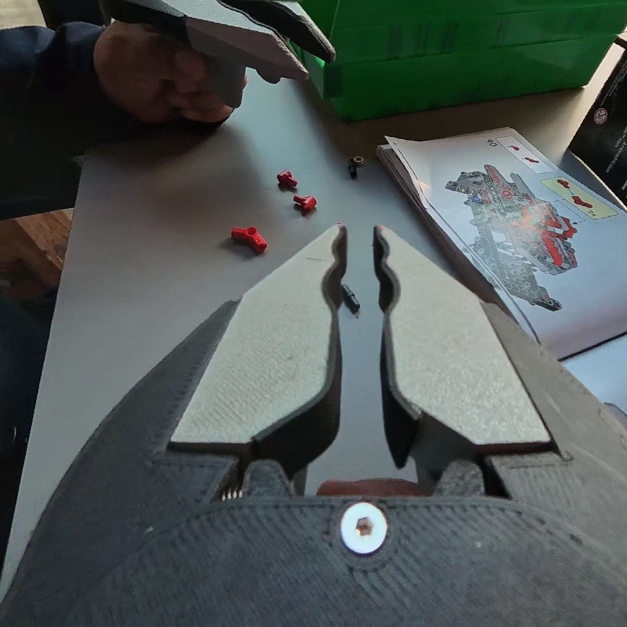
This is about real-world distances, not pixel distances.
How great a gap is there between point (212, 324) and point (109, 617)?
5.3cm

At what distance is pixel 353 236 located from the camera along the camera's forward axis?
0.782 ft

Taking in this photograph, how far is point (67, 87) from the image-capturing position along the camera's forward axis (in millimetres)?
280

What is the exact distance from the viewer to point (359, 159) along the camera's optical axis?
0.909 feet

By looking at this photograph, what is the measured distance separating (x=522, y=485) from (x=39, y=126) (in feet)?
1.219

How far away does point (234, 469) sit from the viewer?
0.218ft

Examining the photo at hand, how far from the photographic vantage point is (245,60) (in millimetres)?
192

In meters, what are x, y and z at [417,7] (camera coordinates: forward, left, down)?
(0.234, -0.073, -0.214)

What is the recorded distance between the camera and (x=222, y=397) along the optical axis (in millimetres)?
77

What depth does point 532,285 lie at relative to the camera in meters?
0.189

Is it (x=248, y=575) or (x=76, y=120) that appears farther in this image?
(x=76, y=120)

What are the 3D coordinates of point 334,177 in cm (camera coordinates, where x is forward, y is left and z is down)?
(27.2, -1.7, -10.2)

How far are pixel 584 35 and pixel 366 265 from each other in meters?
0.301

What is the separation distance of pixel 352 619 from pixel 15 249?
104.4 centimetres

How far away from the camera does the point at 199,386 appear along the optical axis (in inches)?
3.12

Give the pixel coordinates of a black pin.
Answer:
(350, 298)

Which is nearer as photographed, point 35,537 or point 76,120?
point 35,537
